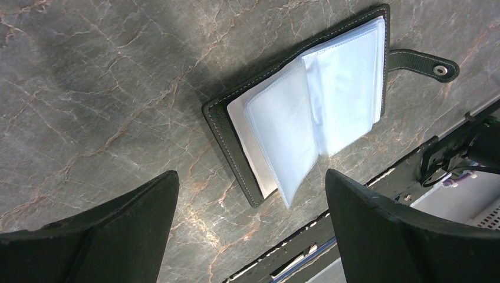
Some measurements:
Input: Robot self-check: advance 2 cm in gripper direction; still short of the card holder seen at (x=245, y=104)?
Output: yes
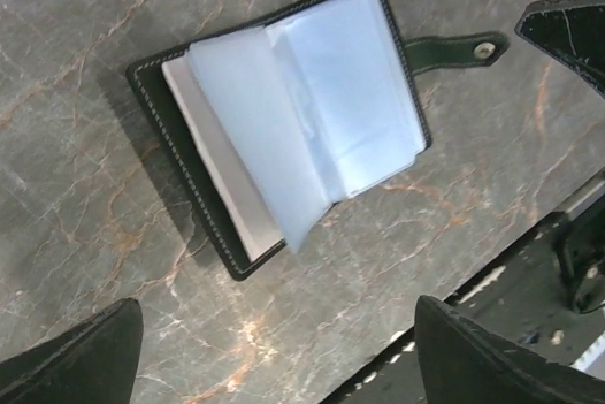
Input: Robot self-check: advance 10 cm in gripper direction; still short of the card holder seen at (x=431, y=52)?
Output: yes
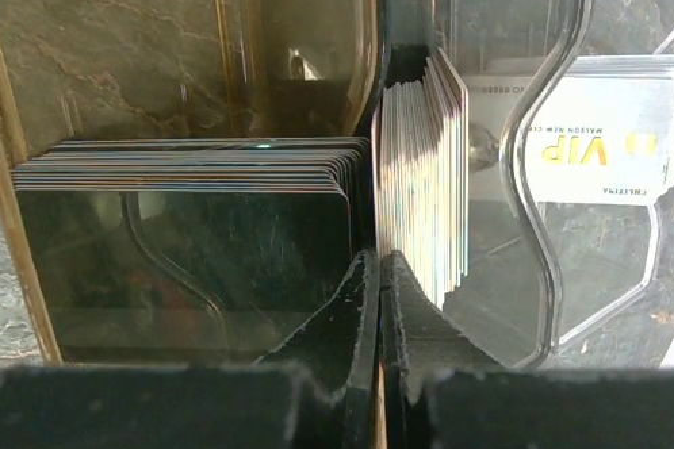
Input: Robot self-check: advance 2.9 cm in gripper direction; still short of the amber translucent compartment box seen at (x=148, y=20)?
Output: yes
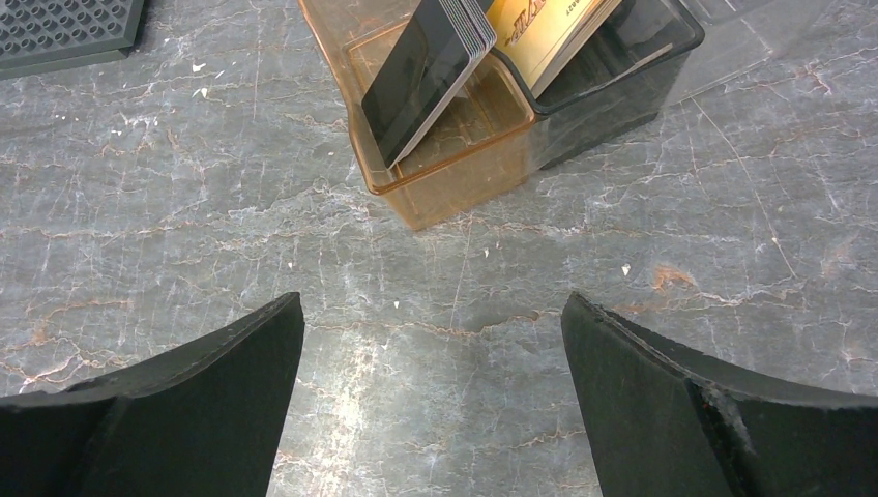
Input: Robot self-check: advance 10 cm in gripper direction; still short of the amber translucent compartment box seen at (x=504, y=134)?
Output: no
